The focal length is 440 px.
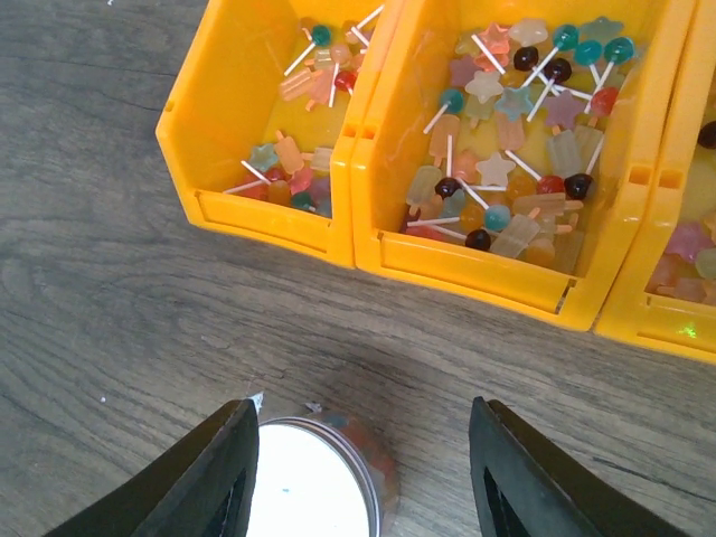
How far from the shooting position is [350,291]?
273 millimetres

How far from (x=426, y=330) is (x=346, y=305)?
0.171 ft

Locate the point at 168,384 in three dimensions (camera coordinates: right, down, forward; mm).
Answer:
(-129, 80, 300)

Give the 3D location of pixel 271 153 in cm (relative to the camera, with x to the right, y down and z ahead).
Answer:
(-5.9, -7.9, 30.2)

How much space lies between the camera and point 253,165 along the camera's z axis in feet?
0.989

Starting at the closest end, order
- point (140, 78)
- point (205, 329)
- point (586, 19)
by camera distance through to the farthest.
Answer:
point (586, 19) < point (205, 329) < point (140, 78)

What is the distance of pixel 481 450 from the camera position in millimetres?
91

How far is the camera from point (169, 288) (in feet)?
1.037

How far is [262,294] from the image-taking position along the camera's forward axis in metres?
0.292

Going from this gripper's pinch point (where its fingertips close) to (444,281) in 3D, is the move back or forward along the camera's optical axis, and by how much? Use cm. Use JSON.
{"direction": "forward", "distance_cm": 12.6}

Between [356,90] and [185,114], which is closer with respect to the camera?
[356,90]

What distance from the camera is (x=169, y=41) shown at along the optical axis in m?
0.371

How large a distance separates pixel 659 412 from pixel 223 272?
0.267 meters

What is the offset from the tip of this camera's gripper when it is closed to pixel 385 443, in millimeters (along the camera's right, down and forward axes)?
(15, 65, 153)

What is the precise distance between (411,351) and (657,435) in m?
0.127

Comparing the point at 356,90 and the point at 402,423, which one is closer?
the point at 356,90

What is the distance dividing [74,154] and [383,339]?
320mm

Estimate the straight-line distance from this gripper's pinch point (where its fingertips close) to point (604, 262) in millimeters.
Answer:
134

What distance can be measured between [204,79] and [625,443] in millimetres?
299

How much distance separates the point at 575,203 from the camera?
0.230 meters

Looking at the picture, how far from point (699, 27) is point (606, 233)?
85 mm

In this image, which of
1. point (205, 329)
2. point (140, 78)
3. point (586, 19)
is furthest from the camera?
point (140, 78)

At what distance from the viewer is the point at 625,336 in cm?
19.1

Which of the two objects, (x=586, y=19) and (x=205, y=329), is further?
(x=205, y=329)

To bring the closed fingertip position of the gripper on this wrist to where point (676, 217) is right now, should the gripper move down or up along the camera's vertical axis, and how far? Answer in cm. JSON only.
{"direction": "up", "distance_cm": 5.3}

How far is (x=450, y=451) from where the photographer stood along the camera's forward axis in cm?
23.6

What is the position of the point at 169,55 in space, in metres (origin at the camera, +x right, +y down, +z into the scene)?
(-0.158, -0.181, 0.367)
